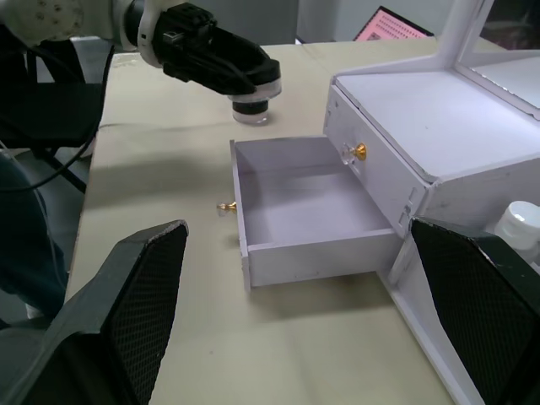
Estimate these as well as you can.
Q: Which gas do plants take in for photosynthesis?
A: Carbon dioxide
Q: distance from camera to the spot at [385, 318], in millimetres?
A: Estimated at 257 mm.
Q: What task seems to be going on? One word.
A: Storing
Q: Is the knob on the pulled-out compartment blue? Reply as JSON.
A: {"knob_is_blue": false, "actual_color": "gold"}
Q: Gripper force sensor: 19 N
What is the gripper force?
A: The gripper force is 19 N.
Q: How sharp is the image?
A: Slightly soft and grainy
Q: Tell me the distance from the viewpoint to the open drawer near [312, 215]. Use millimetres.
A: 329 mm or so.
